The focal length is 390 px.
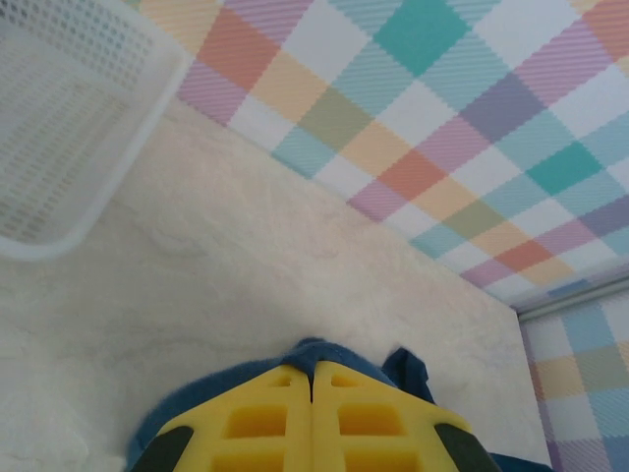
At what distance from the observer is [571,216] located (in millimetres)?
720

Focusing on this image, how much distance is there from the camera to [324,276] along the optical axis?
0.610m

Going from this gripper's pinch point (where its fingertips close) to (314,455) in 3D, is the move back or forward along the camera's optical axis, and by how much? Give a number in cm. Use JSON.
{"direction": "back", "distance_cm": 3.4}

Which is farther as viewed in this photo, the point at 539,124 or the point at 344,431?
the point at 539,124

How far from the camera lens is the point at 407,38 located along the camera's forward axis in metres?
0.498

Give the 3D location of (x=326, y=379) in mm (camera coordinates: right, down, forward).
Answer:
(4, 30, 80)

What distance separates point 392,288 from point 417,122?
0.955 feet

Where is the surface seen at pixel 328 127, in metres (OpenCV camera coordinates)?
(0.032, -0.175, 0.616)

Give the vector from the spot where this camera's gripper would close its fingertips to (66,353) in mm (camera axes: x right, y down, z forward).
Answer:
(-229, 74, 266)

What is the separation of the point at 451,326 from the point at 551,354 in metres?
0.347

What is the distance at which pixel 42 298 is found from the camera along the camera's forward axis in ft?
1.206

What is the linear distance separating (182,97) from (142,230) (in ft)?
0.820

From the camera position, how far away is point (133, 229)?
1.493 ft

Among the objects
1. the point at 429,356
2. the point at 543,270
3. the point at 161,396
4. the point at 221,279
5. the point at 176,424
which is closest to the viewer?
the point at 176,424

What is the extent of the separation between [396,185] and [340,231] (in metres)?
0.133

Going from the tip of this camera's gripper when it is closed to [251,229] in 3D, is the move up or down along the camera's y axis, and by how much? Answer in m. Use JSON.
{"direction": "up", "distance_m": 0.046}

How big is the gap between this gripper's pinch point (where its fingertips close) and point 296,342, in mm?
442

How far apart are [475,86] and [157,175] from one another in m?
0.455

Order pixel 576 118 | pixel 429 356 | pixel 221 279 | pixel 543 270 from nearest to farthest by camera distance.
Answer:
pixel 221 279, pixel 576 118, pixel 429 356, pixel 543 270

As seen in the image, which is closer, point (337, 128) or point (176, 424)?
point (176, 424)

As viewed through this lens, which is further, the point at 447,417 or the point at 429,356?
the point at 429,356

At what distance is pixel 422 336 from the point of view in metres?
0.689

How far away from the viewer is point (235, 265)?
520 mm

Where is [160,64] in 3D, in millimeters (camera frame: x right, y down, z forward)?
(-191, -223, 495)

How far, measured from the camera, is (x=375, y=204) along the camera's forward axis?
2.429ft

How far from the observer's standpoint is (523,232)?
764 mm

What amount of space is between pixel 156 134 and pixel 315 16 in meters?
0.267
